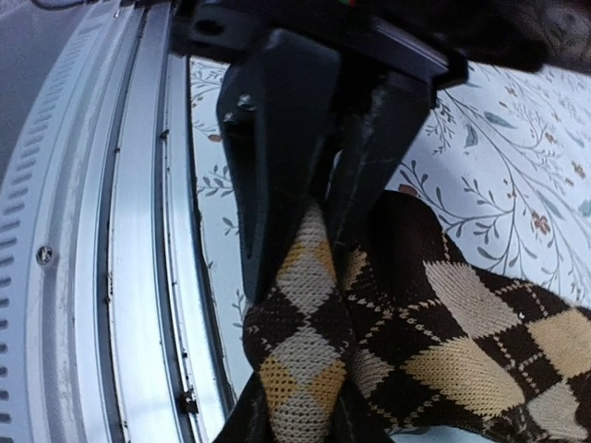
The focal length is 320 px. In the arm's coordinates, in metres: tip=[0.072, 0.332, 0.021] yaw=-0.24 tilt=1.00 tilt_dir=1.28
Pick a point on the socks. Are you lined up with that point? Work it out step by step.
Socks: at (443, 342)
Where the gripper would land if lowered vertically: (300, 380)
Offset right in the picture ≈ 0.046 m
Offset up in the picture ≈ 0.007 m
Picture right, in the arm's axes = (cos(yaw), sin(yaw)) = (cos(-0.24), sin(-0.24)) = (0.971, -0.238)
Picture up, in the arm's axes = (-sin(yaw), cos(yaw)) = (0.238, 0.971)
Move = offset right × picture right + offset up × picture up = 0.046 × (0.971, -0.238) + 0.007 × (0.238, 0.971) = (0.046, -0.004) m
New position = tip + move = (0.072, 0.332) + (0.046, -0.004) = (0.118, 0.328) m
Distance to move = √(0.046² + (-0.004)²) = 0.046 m
Lined up (within 0.02 m)? 0.046 ≥ 0.02, so no
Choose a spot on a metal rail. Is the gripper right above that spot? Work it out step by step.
Metal rail: at (130, 232)
Where the gripper would land if lowered vertically: (300, 380)
Offset right in the picture ≈ -0.074 m
Offset up in the picture ≈ 0.060 m
Picture right, in the arm's axes = (cos(yaw), sin(yaw)) = (cos(-0.24), sin(-0.24)) = (0.971, -0.238)
Picture up, in the arm's axes = (-sin(yaw), cos(yaw)) = (0.238, 0.971)
Move = offset right × picture right + offset up × picture up = -0.074 × (0.971, -0.238) + 0.060 × (0.238, 0.971) = (-0.058, 0.076) m
New position = tip + move = (0.072, 0.332) + (-0.058, 0.076) = (0.014, 0.408) m
Distance to move = √((-0.058)² + 0.076²) = 0.096 m
Lined up (within 0.02 m)? 0.096 ≥ 0.02, so no
